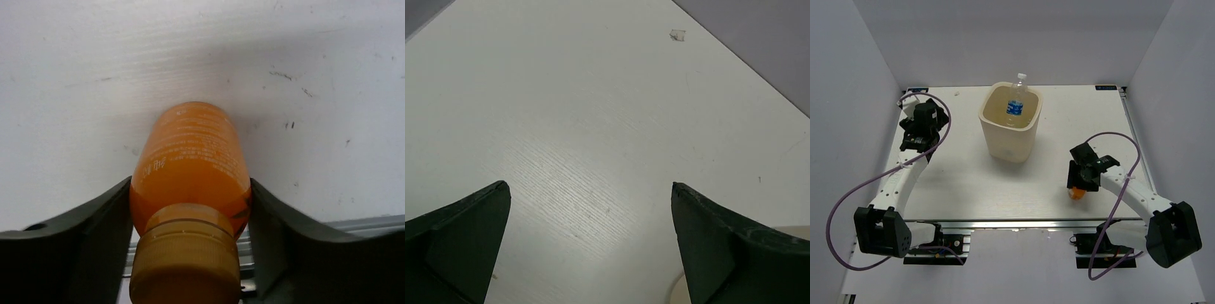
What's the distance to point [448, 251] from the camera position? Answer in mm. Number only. 89
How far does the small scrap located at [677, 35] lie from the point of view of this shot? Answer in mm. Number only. 472
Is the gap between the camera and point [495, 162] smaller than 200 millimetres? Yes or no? No.
